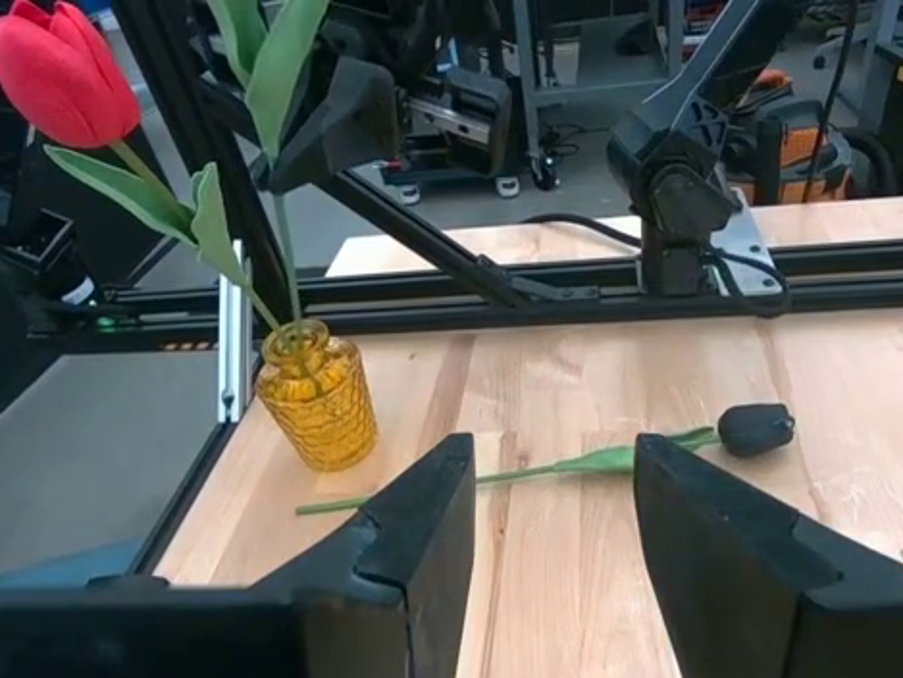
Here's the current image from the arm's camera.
### Which of the gripper's sides, left or right, faces away from the green leaf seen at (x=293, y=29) from the wrist camera's view?
right

### If the camera rolled a half turn around its lens axis, which side of the image would the yellow vase be on, left or right?
right

### Suppose the image is rotated so its right edge becomes the top edge. Would the red flower seen at (x=58, y=74) be below or above the green leaf?
below

### Suppose the red flower seen at (x=58, y=74) stays put and the yellow vase gets nudged away from it. Seen from the camera, does the yellow vase slide right or left?
right

### If a sensor reports each object's distance from the lens in meters, which reading would be higher, the yellow vase or the green leaf?
the yellow vase

